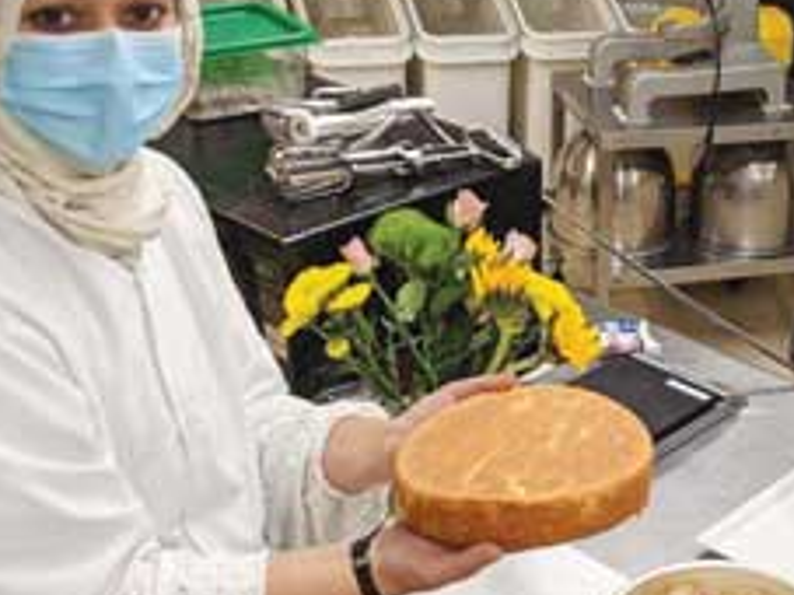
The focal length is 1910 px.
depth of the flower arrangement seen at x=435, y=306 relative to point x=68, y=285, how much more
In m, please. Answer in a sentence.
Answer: Relative to point x=68, y=285, the flower arrangement seen at x=435, y=306 is further back by 0.48 metres.
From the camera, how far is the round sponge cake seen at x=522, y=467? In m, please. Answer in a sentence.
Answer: The photo places the round sponge cake seen at x=522, y=467 at a depth of 1.68 metres.
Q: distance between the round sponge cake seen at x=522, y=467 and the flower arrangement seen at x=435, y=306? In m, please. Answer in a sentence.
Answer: The round sponge cake seen at x=522, y=467 and the flower arrangement seen at x=435, y=306 sit about 0.46 metres from each other.
